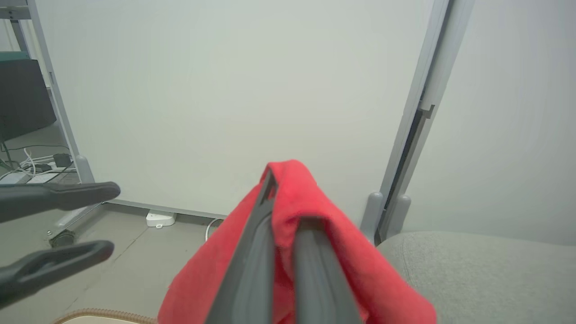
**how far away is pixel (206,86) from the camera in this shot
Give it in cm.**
Roughly 56.3 cm from the viewpoint.

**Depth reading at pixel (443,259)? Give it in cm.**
30.1 cm or so.

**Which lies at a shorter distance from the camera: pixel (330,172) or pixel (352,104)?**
That would be pixel (352,104).

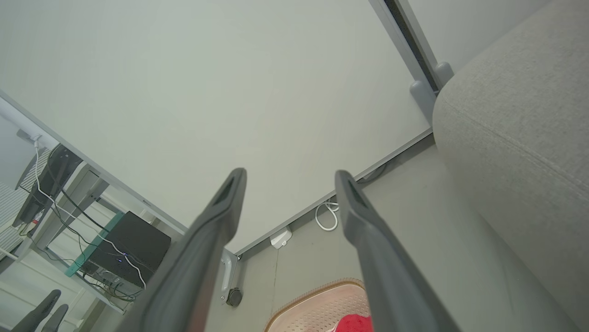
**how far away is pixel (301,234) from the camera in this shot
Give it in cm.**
Roughly 91.5 cm from the viewpoint.

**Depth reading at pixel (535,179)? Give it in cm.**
20.3 cm or so.

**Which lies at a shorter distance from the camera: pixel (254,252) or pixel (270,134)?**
That would be pixel (270,134).

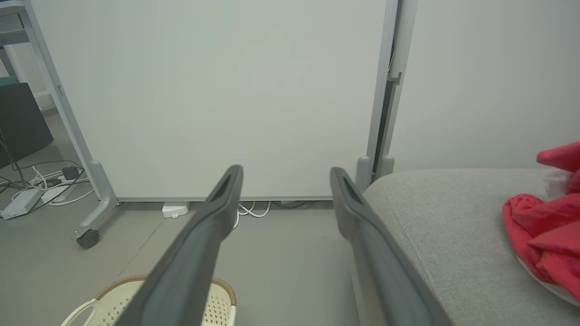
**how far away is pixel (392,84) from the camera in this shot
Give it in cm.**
Roughly 63.3 cm from the viewpoint.

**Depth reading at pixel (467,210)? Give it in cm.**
31.0 cm or so.

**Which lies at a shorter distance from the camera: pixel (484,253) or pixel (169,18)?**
That would be pixel (484,253).

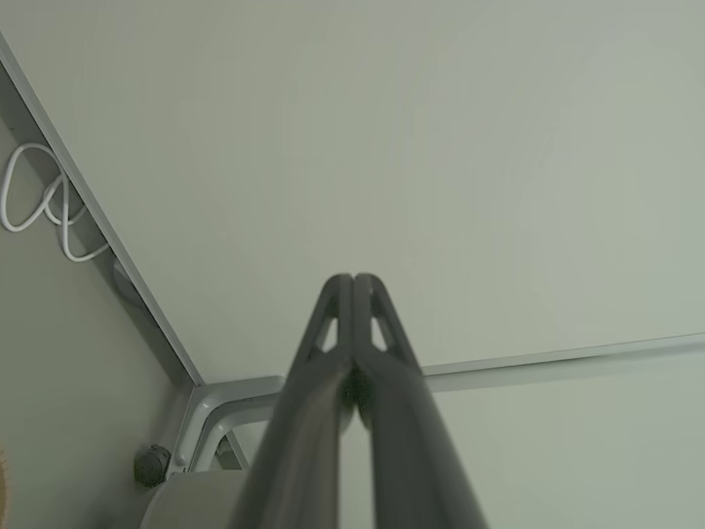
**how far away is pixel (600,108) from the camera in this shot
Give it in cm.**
Roughly 59.5 cm from the viewpoint.

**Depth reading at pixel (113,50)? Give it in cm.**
58.4 cm or so.

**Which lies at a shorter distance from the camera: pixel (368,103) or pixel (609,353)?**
That would be pixel (368,103).

